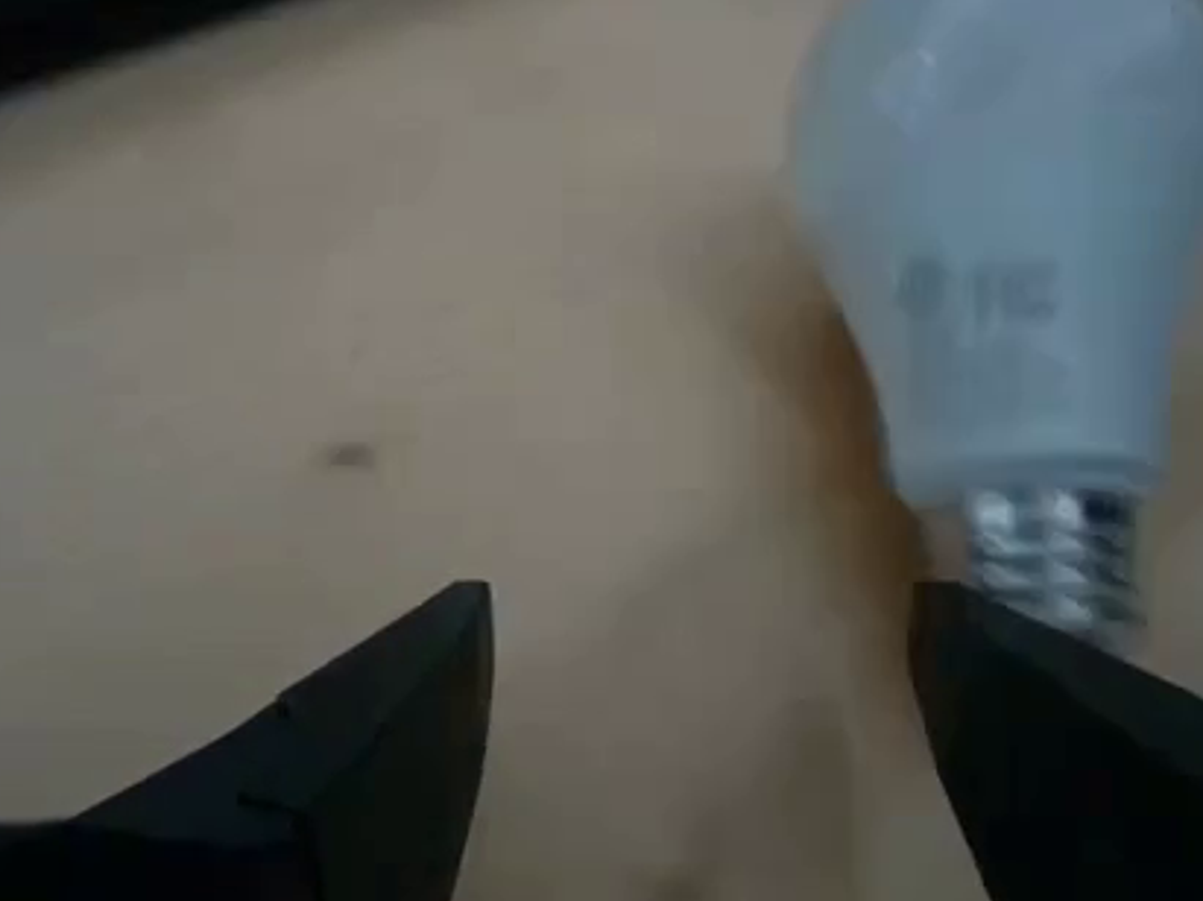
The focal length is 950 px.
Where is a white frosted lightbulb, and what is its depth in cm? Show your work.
Location: (1014, 92)
Opposite edges: (799, 217), (1183, 297)
Size in the image = sqrt((1183 - 799)^2 + (297 - 217)^2) = 392 px
True size ≈ 5.3 cm
Distance = focal length * true size / size in the image = 950 * 5.3 / 392 = 12.8 cm
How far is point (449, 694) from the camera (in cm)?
8.6
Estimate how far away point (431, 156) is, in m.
0.17
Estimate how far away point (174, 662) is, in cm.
12.0
